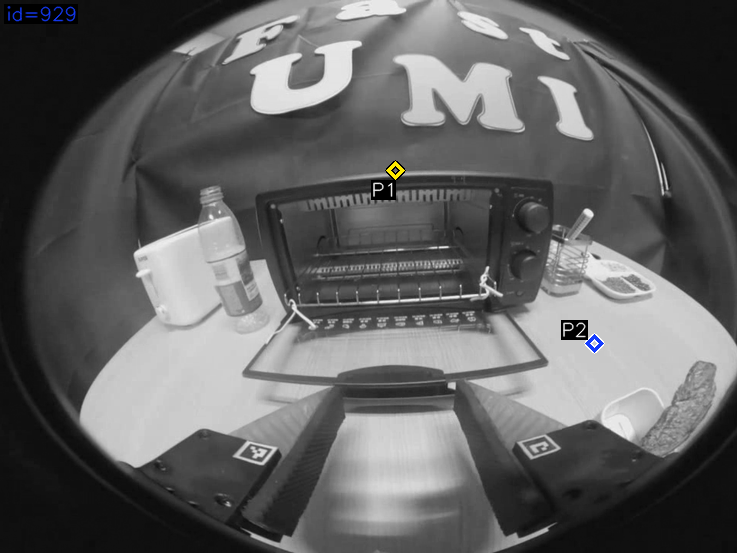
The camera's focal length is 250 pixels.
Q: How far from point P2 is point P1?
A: Roughly 0.576 meters in a straight line.
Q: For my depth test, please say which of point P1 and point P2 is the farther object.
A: That's point P1.
